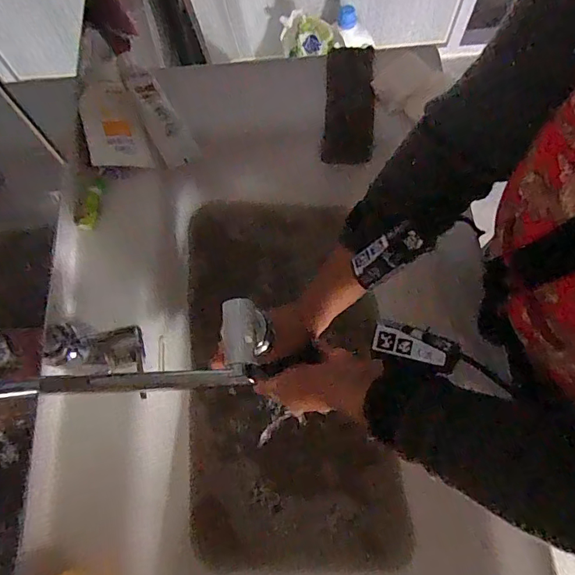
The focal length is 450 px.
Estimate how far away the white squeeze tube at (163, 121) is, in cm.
59.0
